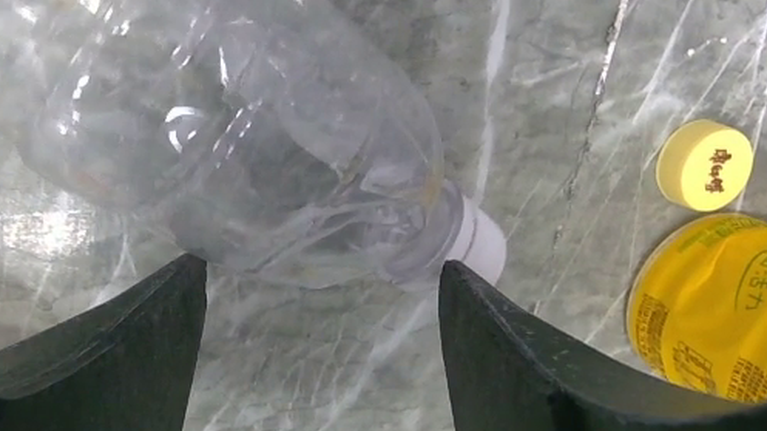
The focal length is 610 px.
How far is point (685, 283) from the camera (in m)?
0.20
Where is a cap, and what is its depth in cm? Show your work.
Location: (707, 158)
Opposite edges: (660, 151), (748, 180)
Apparent size = sqrt((748 - 660)**2 + (180 - 151)**2) = 93 px
True size ~ 3.2 cm
Depth = focal length * true size / apparent size = 610 * 3.2 / 93 = 21.0 cm
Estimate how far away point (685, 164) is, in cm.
19.8
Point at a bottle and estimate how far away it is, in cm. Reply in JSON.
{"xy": [56, 6], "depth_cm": 14.1}
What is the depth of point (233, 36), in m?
0.15
